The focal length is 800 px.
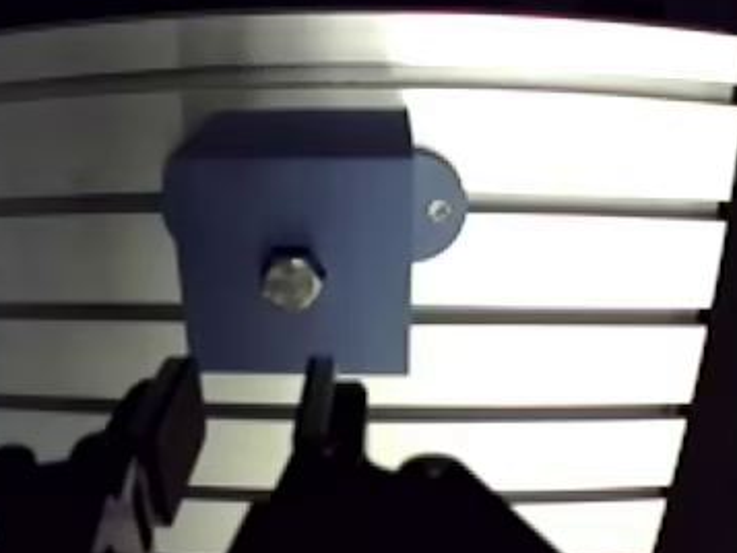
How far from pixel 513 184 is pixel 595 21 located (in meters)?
0.072

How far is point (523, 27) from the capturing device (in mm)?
280

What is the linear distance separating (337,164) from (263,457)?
181mm

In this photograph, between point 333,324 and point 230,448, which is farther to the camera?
point 230,448

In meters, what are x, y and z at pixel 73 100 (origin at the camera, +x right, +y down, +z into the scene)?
(-0.118, -0.071, 0.296)

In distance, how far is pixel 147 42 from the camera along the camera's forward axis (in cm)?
28.6

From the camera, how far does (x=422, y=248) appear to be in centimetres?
30.3

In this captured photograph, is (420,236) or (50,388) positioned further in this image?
(50,388)

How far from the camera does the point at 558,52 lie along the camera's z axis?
0.929 feet

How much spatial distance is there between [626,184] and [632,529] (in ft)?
0.612

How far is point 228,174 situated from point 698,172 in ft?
0.615

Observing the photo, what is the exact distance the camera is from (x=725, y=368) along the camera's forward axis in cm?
141.6

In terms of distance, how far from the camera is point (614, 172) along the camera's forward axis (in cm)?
30.1

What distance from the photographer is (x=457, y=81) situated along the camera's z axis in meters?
0.295

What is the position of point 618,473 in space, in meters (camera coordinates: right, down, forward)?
(0.121, 0.095, 0.362)

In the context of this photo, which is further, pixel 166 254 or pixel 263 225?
pixel 166 254

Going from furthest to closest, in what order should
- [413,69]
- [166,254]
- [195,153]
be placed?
[166,254] → [413,69] → [195,153]

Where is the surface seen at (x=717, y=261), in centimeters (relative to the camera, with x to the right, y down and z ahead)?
(14.9, -0.8, 31.5)

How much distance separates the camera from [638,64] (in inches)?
11.15

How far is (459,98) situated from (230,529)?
240mm

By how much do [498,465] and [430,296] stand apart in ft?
0.313

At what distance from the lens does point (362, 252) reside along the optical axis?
24.3cm

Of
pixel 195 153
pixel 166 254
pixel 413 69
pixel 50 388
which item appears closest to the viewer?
pixel 195 153
